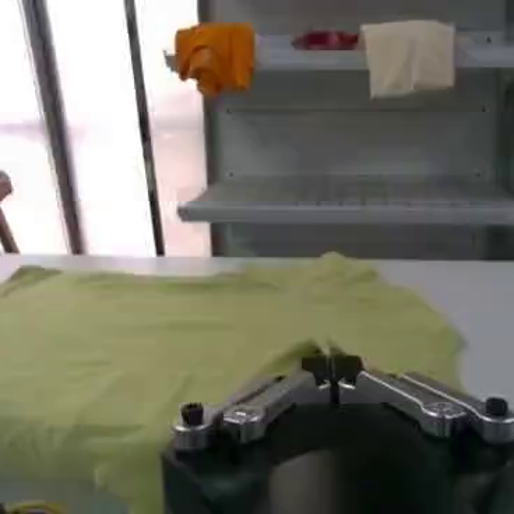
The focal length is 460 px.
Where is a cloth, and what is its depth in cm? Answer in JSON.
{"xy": [411, 46], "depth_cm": 103.6}
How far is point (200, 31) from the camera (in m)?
1.065
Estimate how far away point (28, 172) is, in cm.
189.2
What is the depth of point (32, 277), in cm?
58.2
